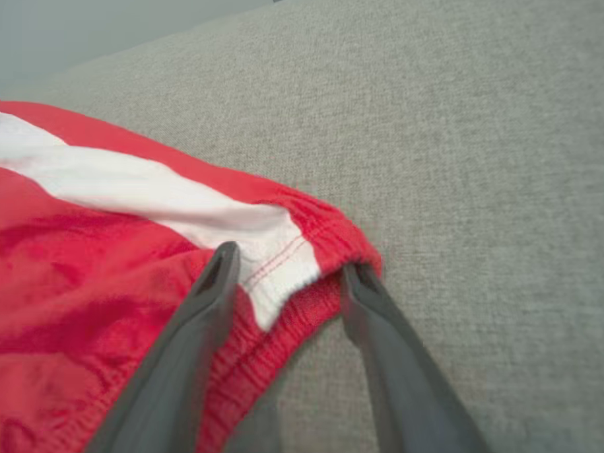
the spot at (305, 327) depth value: 9.5 centimetres
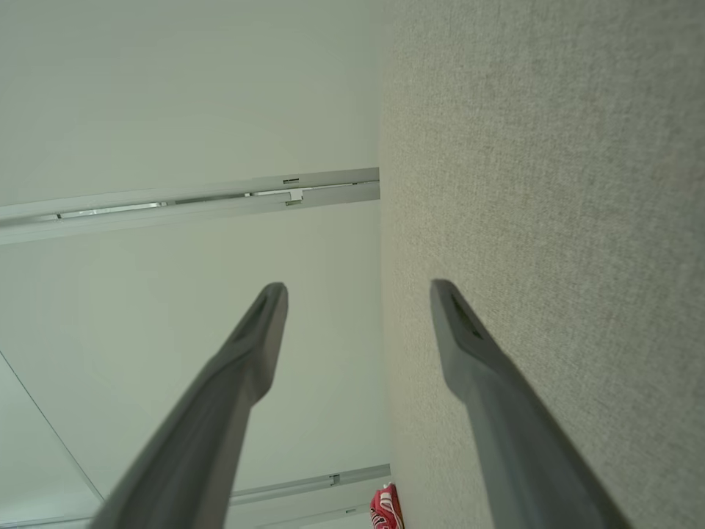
the cushion at pixel (609, 220) depth value: 11.4 centimetres
